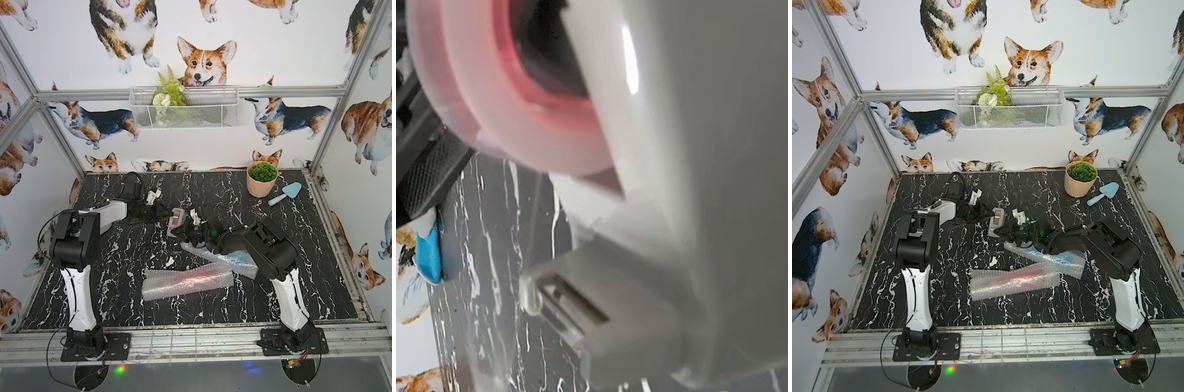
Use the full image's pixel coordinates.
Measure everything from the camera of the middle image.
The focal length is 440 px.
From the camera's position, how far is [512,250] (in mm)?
237

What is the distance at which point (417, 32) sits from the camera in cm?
6.9

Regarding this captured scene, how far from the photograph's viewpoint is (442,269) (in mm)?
427

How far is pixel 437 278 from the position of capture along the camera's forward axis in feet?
1.39

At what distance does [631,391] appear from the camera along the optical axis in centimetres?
15.7

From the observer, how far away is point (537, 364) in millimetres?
233

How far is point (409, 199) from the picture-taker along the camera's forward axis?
133 millimetres

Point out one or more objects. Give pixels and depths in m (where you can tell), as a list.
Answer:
- grey tape dispenser (704, 81)
- pink tape roll (481, 34): 0.068 m
